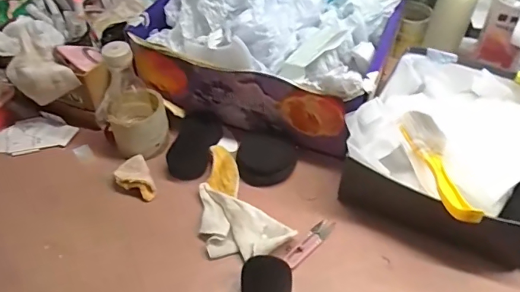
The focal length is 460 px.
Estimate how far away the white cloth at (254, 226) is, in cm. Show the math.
Endpoints: (199, 185), (297, 234)
True size ≈ 15.4 cm
Size in pixels = √((297 − 199)² + (234 − 185)²) = 110 px
Distance = focal length × true size ÷ size in pixels = 460 × 15.4 ÷ 110 = 64.4 cm
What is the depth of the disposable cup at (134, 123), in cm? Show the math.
Endpoints: (146, 88), (146, 158)
True size ≈ 11.1 cm
Size in pixels = 158 − 88 = 70 px
Distance = focal length × true size ÷ size in pixels = 460 × 11.1 ÷ 70 = 72.9 cm
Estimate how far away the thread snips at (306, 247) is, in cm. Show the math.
Endpoints: (332, 220), (288, 265)
True size ≈ 8.7 cm
Size in pixels = √((332 − 288)² + (265 − 220)²) = 63 px
Distance = focal length × true size ÷ size in pixels = 460 × 8.7 ÷ 63 = 63.5 cm
